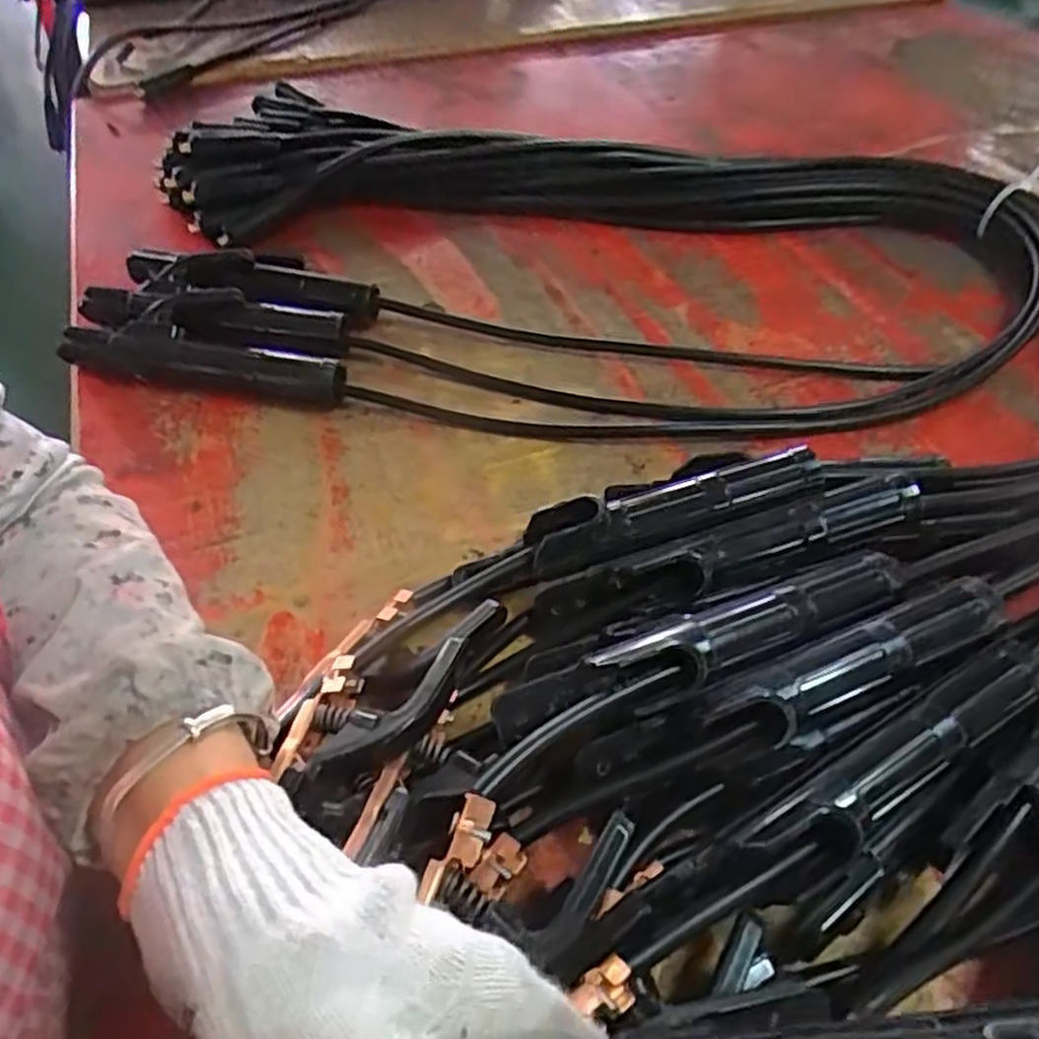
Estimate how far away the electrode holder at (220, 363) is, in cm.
48.8
